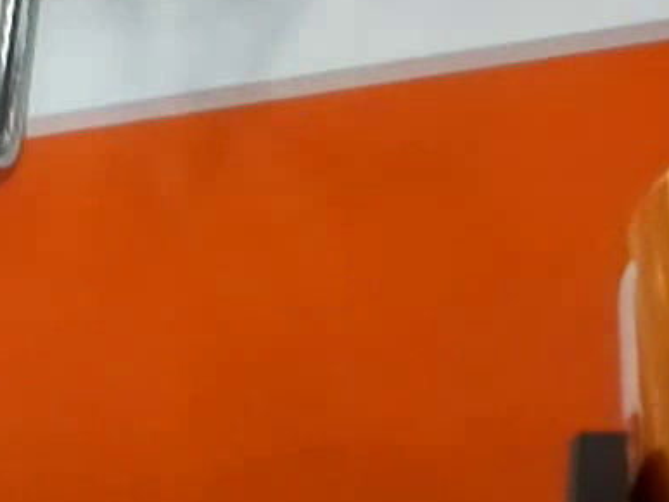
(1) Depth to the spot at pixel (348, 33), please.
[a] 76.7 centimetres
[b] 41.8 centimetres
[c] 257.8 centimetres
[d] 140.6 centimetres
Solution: a
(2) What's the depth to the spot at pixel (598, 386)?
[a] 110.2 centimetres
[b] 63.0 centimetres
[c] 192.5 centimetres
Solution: b
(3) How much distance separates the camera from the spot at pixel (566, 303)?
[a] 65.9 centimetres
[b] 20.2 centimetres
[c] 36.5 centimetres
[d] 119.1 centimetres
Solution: a
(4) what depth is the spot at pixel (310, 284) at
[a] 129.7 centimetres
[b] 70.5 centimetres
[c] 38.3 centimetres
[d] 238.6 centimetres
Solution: b
